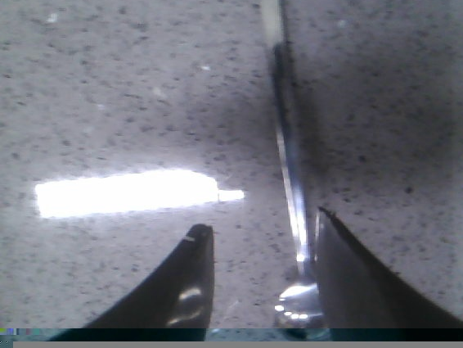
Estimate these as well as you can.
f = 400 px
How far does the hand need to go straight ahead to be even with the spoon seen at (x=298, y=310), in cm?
6.1 centimetres.
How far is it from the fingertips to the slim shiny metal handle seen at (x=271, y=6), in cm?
11.1 centimetres.
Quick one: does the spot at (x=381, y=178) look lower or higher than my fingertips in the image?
Higher.
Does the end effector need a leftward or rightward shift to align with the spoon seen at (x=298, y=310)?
Right.
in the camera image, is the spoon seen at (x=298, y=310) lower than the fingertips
Yes.
